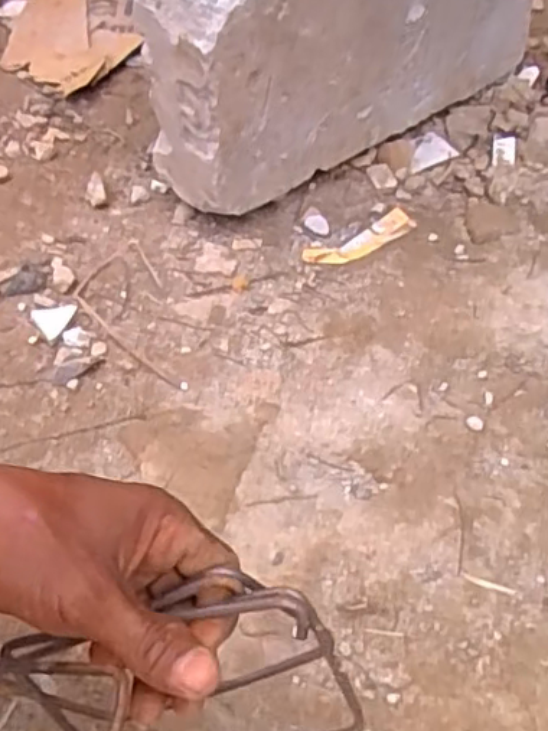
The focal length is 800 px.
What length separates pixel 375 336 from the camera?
635 mm

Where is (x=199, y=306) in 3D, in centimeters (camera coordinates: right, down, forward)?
(-6.3, -5.0, 66.9)

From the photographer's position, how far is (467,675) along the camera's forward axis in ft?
1.561

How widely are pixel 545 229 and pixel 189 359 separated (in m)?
0.342

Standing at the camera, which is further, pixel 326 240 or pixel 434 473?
pixel 326 240

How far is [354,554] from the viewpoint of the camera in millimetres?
514

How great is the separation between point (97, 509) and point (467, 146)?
0.620m

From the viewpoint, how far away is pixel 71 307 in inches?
26.48

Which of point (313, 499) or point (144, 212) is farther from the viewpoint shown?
point (144, 212)

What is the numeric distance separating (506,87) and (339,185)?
0.231 m

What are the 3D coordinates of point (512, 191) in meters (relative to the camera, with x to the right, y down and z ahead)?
(0.223, -0.164, 0.754)

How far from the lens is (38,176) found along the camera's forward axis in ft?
2.588

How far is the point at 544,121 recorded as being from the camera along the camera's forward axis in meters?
0.820

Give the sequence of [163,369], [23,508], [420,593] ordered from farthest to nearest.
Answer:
[163,369]
[420,593]
[23,508]

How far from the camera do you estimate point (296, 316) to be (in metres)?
0.656

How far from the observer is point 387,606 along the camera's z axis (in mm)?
502

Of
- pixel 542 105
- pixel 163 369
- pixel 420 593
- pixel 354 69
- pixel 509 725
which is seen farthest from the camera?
pixel 542 105

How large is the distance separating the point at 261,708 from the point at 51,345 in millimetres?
330

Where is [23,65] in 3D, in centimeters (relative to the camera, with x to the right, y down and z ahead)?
(-28.7, -34.5, 89.6)

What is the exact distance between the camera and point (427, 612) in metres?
0.501

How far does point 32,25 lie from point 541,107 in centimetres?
59.8

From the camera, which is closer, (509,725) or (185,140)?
(509,725)

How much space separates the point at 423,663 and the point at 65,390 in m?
0.323
